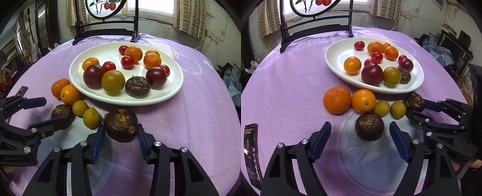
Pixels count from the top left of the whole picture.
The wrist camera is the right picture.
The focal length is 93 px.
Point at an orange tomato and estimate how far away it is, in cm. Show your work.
Pixel: (363, 100)
Edge pixels: (351, 103), (375, 98)
Apparent span = sqrt((375 - 351)^2 + (103 - 98)^2) = 25 px
Real span ≈ 3.6 cm
Distance = focal length * real span / apparent span = 93 * 3.6 / 25 = 13.4 cm
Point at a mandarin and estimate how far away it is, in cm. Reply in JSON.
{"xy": [337, 99], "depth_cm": 12.5}
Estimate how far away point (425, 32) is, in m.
0.840
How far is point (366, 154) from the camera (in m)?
0.113
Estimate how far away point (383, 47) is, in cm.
22.5
